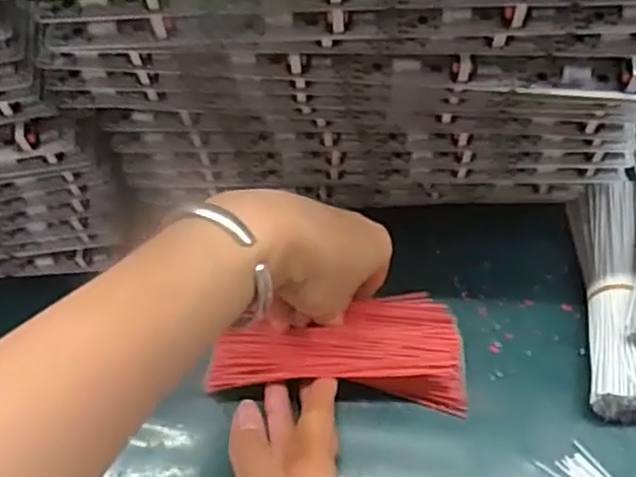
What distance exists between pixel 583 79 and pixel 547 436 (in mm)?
215

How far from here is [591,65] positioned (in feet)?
1.063

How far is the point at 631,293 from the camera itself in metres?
0.425

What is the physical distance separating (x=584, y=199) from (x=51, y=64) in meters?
0.334

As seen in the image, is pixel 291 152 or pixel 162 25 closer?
pixel 162 25

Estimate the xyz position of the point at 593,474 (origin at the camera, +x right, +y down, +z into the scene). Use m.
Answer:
(0.157, 0.134, 0.413)

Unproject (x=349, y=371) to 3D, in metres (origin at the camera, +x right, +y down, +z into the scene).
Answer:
(0.018, 0.078, 0.424)

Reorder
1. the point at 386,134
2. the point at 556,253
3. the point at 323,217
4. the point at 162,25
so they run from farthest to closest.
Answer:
the point at 556,253, the point at 386,134, the point at 323,217, the point at 162,25

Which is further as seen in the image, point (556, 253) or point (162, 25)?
point (556, 253)

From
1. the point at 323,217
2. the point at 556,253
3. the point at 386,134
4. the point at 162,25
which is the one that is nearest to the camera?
the point at 162,25

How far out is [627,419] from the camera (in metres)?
0.429

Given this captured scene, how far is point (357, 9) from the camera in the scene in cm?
30.3

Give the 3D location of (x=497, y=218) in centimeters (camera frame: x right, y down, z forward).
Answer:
(12.2, -1.3, 49.2)

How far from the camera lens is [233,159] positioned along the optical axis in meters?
0.433

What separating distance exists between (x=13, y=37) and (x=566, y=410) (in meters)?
0.362

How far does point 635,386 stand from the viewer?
40.3 centimetres

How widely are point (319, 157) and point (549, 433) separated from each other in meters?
0.213

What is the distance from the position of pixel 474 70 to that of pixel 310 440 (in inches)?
7.68

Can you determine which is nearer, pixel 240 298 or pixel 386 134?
pixel 240 298

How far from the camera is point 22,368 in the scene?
262 mm

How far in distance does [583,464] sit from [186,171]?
0.290 metres

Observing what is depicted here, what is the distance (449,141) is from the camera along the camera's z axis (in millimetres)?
417

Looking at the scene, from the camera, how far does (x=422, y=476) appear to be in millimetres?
421
